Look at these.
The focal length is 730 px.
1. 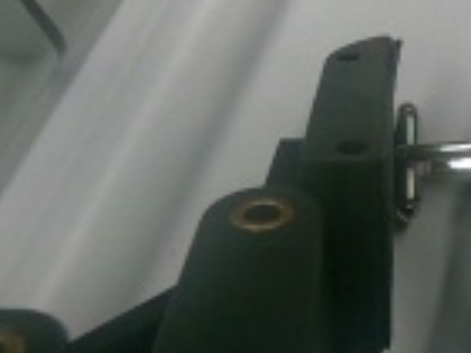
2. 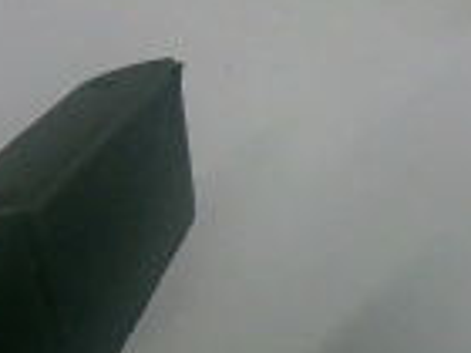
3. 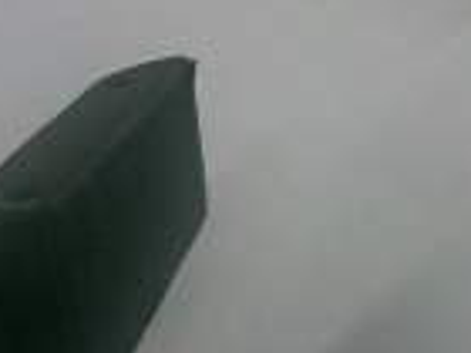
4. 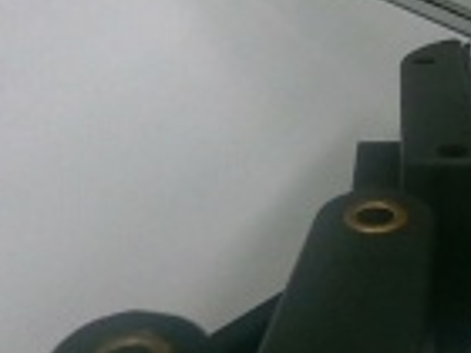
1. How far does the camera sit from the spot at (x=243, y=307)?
0.126 metres
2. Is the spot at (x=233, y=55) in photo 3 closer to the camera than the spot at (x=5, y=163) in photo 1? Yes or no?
no
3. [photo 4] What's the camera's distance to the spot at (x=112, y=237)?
0.137 metres
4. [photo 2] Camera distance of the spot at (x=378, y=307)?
0.126 metres
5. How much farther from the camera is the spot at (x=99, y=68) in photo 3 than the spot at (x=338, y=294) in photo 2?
0.048 metres
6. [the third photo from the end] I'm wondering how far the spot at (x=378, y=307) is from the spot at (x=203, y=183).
0.044 metres
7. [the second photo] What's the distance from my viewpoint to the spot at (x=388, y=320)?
0.124 metres
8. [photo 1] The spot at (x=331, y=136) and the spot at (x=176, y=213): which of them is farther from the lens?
the spot at (x=176, y=213)
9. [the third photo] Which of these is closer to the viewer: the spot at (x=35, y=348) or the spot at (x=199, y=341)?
the spot at (x=35, y=348)
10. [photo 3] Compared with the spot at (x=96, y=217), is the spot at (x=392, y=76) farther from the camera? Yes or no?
yes
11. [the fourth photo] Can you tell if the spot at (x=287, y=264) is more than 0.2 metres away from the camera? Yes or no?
no
